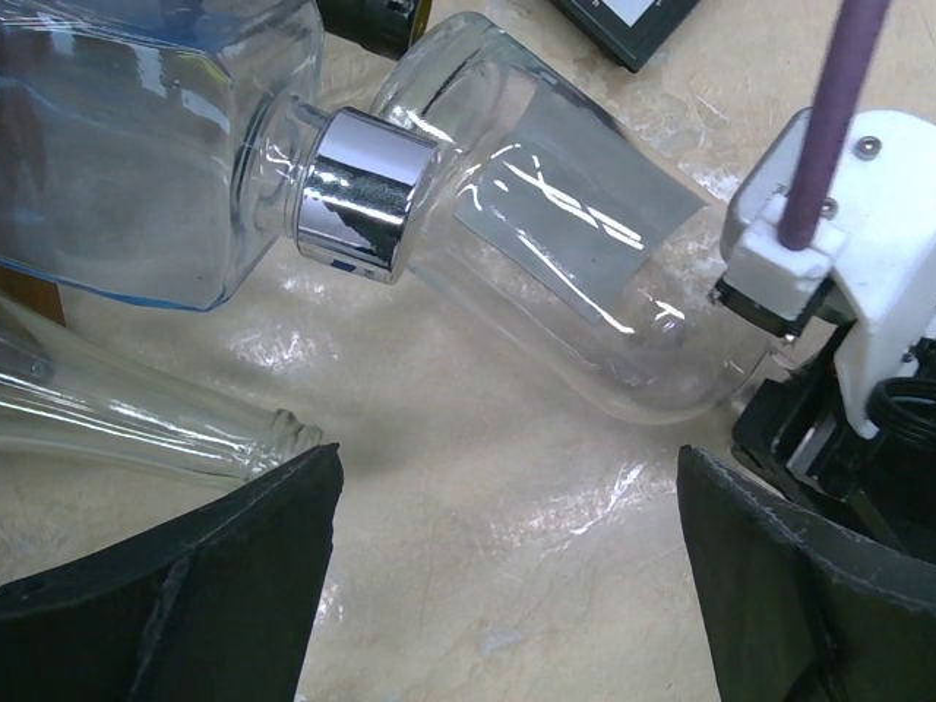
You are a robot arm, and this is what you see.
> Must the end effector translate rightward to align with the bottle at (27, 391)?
No
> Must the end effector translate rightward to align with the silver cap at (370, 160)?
No
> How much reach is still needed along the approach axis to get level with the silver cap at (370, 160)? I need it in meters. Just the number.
0.032
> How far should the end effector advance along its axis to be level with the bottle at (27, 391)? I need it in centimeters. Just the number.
3.4
